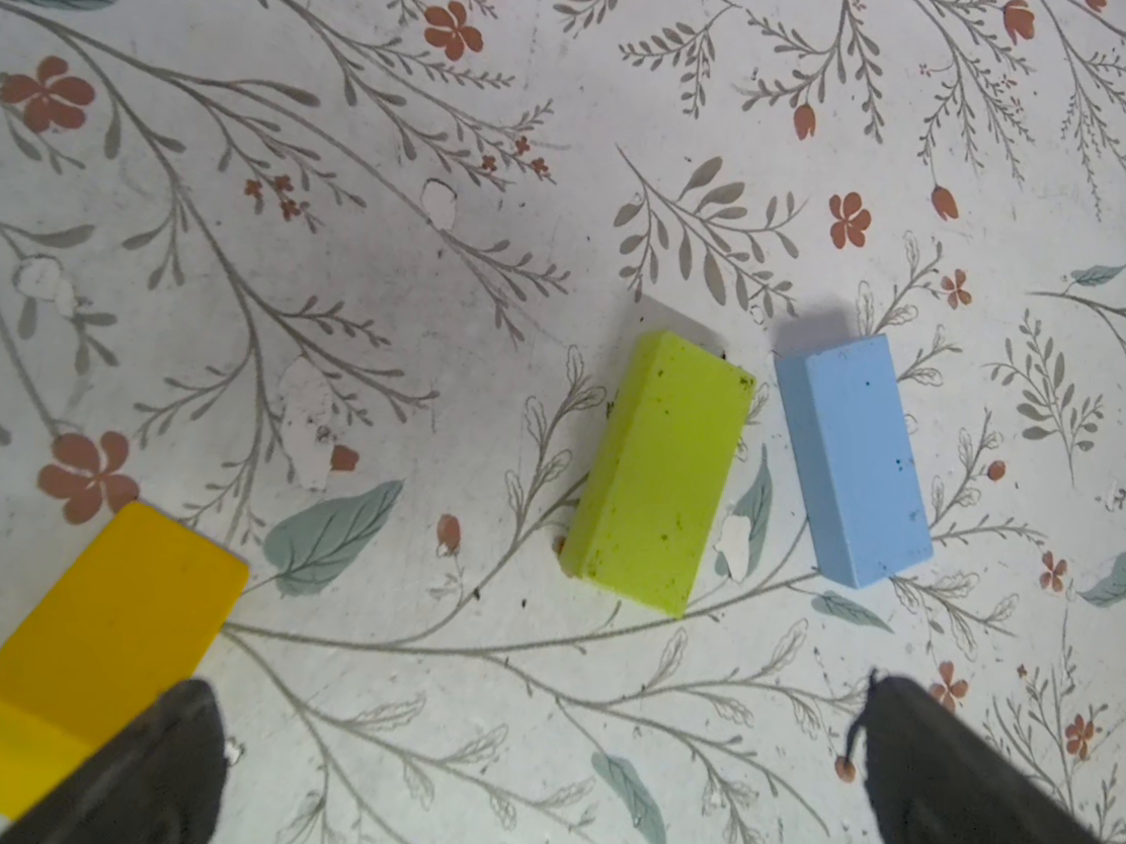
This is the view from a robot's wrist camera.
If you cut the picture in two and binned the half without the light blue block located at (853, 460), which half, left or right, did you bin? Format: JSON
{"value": "left"}

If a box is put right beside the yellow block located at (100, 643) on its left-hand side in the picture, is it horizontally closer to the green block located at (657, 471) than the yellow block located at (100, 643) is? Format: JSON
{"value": "no"}

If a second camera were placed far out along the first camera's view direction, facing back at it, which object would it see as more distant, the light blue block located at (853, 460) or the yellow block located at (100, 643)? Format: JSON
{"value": "the yellow block"}

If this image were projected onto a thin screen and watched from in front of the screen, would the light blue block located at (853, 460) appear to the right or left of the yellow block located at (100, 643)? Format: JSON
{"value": "right"}

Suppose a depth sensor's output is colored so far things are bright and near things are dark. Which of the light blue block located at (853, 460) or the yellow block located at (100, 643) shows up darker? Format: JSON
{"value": "the yellow block"}

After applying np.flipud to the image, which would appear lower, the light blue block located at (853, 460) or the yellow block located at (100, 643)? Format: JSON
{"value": "the light blue block"}

